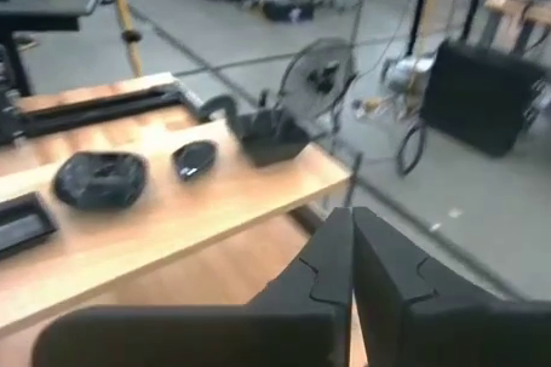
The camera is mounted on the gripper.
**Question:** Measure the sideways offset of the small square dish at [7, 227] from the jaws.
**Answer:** left 0.269 m

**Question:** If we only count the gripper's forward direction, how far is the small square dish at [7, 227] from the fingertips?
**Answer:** 0.189 m

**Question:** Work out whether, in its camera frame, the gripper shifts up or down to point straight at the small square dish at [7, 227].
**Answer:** down

